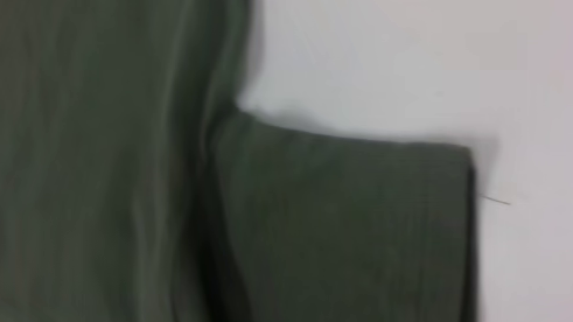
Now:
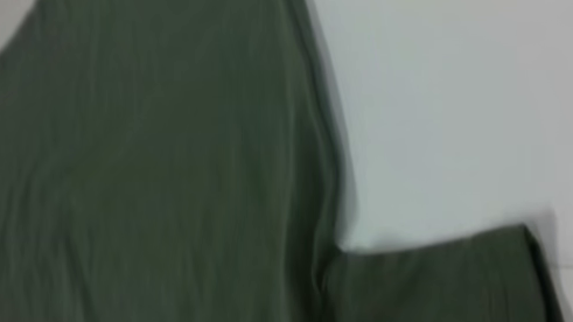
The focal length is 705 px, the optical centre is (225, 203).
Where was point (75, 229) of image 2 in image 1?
out of view
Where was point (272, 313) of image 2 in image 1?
[139, 166]
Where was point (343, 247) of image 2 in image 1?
[240, 105]
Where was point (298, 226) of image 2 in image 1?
[189, 70]
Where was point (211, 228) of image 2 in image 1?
[69, 53]
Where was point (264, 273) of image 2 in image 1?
[134, 119]
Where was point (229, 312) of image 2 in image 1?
[82, 157]
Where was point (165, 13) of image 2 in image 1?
out of view
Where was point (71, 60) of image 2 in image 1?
out of view
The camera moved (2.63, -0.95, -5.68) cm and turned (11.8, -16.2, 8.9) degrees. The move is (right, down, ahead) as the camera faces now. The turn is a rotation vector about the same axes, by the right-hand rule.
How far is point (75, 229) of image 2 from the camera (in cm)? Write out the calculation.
In image 1: out of view, so can't triangulate
Depth ≈ 53.4 cm
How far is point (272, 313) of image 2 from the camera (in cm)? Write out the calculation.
In image 1: (139, 166)
Lens distortion: small
Without the rotation = (139, 166) rotated by (-11.8, 16.2, -8.9) degrees = (347, 311)
Parallax in x = 347 − 272 = 75 px
Pixels from centre = 347 − 225 = 122 px
Depth = (focal length × move right − pixels from centre × move ahead) ÷ parallax = (705 × 2.63 − 122 × (-5.68)) ÷ 75 = (1854.15 − (-692.96)) ÷ 75 = 2547.11 ÷ 75 = 34.0 cm
